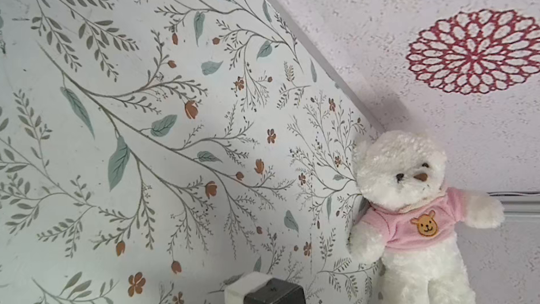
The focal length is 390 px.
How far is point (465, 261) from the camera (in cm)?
87.0
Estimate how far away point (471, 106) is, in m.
0.621
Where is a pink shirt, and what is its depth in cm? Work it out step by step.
Location: (424, 226)
Endpoints: (379, 231), (465, 211)
Span in pixels = sqrt((465 - 379)^2 + (231 - 211)^2) = 88 px
Real span: about 13.2 cm
Distance from the camera = focal length * real span / span in pixels = 390 * 13.2 / 88 = 58.5 cm
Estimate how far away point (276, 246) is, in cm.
43.9
